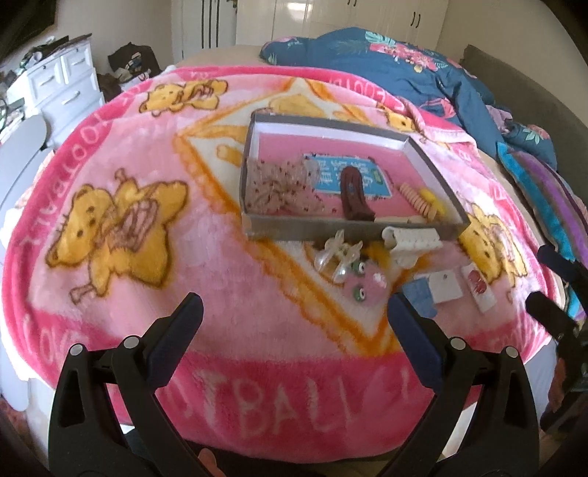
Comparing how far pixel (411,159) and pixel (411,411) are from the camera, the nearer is pixel (411,411).
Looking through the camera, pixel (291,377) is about 6 in away.
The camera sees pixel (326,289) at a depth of 8 in.
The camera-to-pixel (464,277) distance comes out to 9 in.
